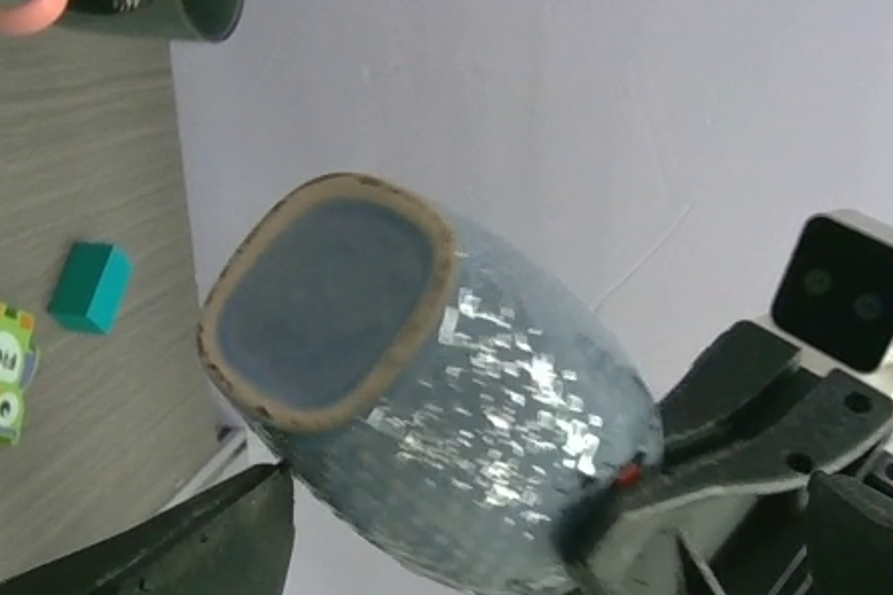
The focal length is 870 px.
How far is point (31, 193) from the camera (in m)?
0.480
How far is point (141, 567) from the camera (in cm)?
9.6
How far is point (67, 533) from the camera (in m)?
0.535
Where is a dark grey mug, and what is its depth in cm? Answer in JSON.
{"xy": [190, 7], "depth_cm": 49.1}
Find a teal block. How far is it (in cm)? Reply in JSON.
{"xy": [83, 306], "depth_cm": 50.1}
